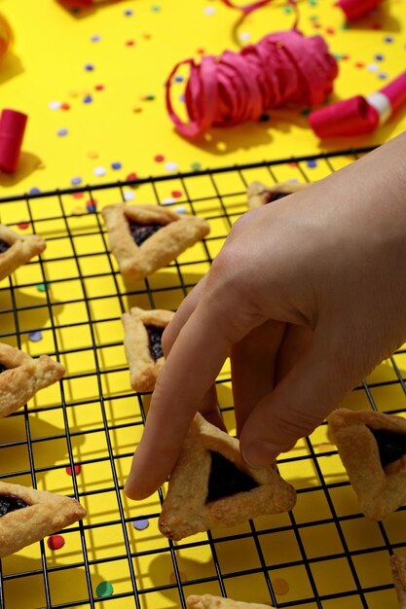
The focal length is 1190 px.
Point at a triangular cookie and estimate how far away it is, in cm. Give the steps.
Pixel: (214, 492)
Endpoints: (167, 488), (292, 486)
Size in pixels = sqrt((292 - 167)^2 + (488 - 486)^2) = 125 px
Physical size ≈ 4.8 cm
Depth = focal length * physical size / size in pixels = 1190 * 4.8 / 125 = 45.7 cm
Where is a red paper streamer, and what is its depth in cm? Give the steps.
Pixel: (254, 81)
Endpoints: (168, 108), (332, 57)
Size in pixels = sqrt((332 - 168)^2 + (108 - 57)^2) = 172 px
Physical size ≈ 10.0 cm
Depth = focal length * physical size / size in pixels = 1190 * 10.0 / 172 = 69.2 cm
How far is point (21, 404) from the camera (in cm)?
49.2
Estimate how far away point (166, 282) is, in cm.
58.1
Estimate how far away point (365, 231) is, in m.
0.376
